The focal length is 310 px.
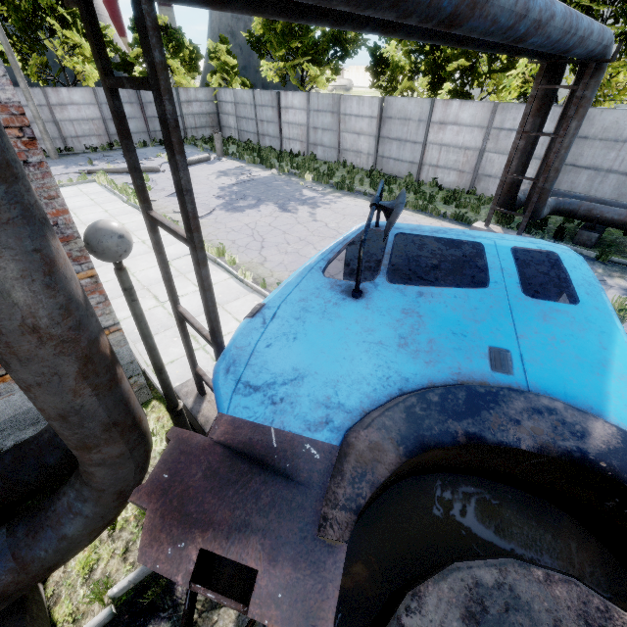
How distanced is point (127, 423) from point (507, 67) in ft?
71.3

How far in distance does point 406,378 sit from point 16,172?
7.43 ft

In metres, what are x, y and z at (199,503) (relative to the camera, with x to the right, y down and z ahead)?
(-0.48, 0.79, 1.31)

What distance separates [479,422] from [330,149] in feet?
71.8

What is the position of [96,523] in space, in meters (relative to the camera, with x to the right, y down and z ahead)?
(-1.93, 1.87, 2.79)

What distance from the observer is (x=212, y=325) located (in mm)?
2895

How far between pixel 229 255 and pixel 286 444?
884 centimetres

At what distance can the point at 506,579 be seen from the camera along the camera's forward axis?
3.85ft

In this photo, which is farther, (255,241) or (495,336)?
(255,241)

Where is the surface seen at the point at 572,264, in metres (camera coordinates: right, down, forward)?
(1.94, -0.37, 2.35)

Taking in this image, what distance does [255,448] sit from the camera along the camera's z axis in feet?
4.80

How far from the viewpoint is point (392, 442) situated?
1401mm

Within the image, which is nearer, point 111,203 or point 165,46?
point 111,203

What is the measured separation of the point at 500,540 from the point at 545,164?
35.1 ft

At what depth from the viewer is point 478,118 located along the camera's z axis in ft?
45.2

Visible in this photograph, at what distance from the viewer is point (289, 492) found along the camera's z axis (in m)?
1.33

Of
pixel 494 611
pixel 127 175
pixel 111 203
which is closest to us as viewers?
pixel 494 611

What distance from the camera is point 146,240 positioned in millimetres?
10391

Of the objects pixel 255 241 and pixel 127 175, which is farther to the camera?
pixel 127 175

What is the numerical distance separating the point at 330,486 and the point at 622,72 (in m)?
19.4

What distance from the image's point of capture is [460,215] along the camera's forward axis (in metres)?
12.1

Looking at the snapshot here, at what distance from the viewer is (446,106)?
14.5 metres

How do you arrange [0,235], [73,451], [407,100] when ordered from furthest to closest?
[407,100], [73,451], [0,235]
